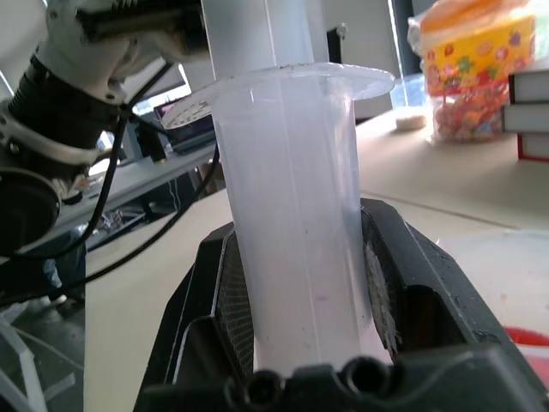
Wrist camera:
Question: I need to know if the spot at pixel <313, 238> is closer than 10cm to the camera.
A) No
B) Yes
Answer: B) Yes

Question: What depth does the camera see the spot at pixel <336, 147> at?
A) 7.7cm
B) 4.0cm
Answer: A) 7.7cm

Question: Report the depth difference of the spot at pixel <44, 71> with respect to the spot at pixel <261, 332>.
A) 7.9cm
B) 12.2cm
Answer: B) 12.2cm

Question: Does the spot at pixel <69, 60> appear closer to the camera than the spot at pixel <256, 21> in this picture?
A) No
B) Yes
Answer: A) No

